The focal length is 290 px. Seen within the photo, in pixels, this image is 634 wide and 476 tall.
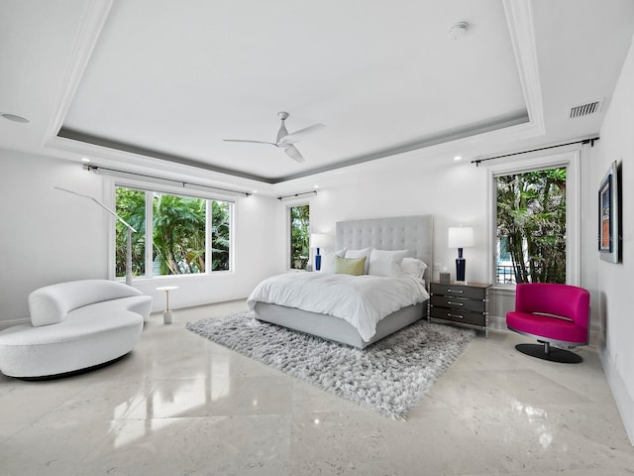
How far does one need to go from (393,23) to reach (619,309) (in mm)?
2690

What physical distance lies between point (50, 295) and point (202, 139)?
245 cm

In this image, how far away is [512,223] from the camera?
13.5 feet

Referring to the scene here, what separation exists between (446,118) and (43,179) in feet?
17.2

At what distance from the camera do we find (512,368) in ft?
9.07

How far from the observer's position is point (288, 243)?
6.98m

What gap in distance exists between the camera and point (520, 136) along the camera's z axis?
3332 mm

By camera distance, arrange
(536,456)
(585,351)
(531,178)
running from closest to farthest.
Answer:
(536,456), (585,351), (531,178)

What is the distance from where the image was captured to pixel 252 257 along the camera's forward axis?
260 inches

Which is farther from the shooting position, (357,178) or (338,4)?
(357,178)

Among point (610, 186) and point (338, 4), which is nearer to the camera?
point (338, 4)

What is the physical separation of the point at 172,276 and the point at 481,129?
210 inches

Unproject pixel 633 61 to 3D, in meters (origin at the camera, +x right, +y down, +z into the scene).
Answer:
(1.93, -1.07, 1.80)

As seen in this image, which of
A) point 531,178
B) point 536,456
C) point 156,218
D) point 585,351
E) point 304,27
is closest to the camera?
point 536,456

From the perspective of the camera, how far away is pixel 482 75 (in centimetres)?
253

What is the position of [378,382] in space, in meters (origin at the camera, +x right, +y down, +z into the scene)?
(0.51, 1.19, 2.43)

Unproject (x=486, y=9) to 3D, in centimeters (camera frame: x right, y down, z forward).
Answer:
(104, -140, 181)

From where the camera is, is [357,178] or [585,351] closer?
[585,351]

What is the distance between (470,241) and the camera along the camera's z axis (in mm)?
3990

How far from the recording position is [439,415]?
203 centimetres

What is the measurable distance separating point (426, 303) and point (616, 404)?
2335mm

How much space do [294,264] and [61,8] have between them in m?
5.73

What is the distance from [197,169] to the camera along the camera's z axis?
191 inches
